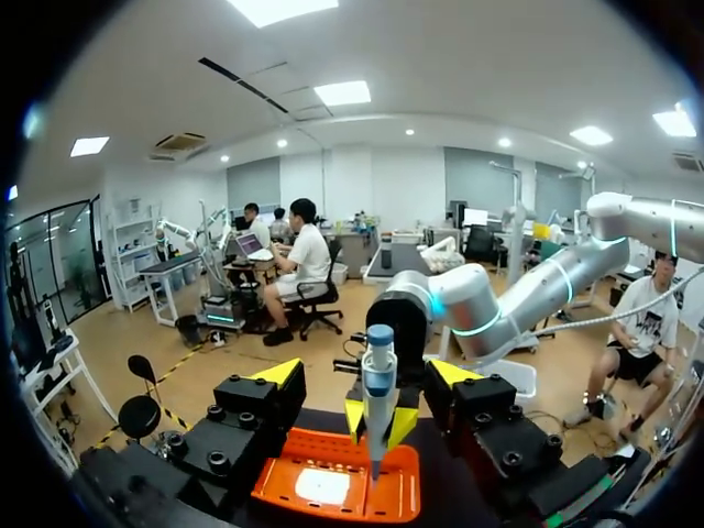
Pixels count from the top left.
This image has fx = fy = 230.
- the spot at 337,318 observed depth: 2.6 m
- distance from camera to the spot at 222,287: 2.3 m
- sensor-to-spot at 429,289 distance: 0.4 m
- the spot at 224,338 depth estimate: 2.0 m
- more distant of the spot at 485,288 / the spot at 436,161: The spot at 436,161
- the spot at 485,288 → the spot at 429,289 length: 0.1 m
